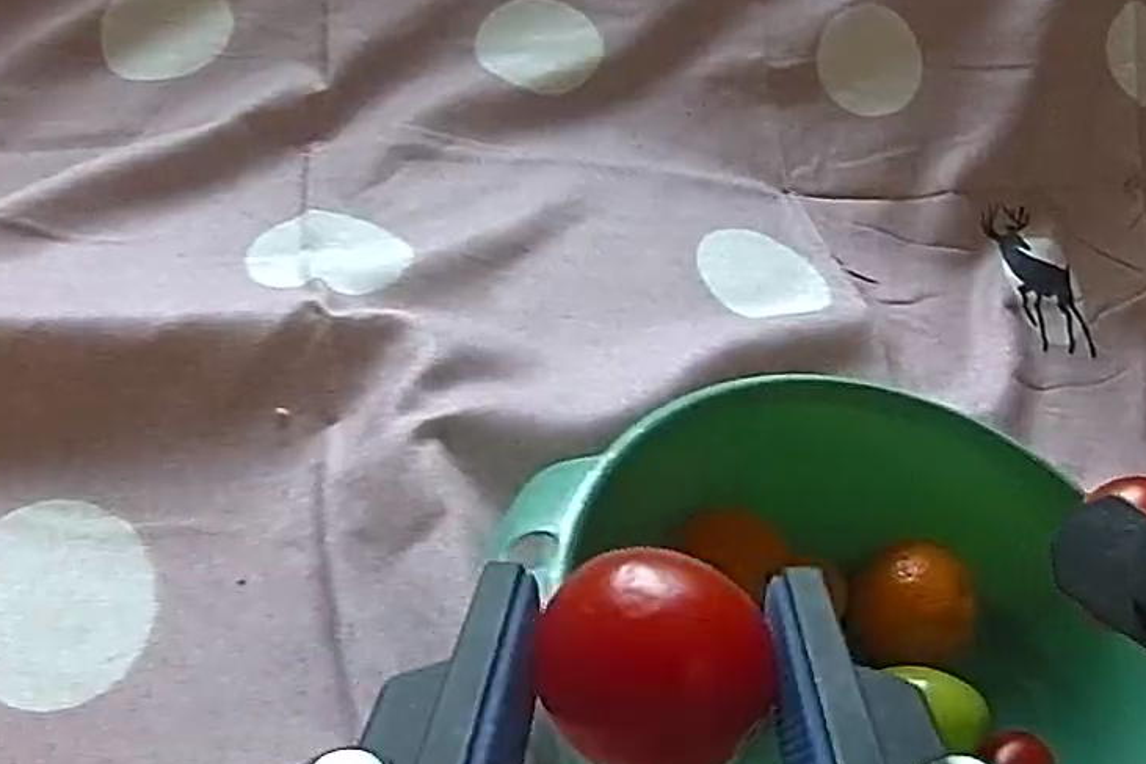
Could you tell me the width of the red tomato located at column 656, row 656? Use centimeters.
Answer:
2.8 centimeters
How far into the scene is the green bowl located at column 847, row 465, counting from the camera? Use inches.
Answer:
12.0 inches
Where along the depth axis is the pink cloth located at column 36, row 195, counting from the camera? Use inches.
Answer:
12.1 inches
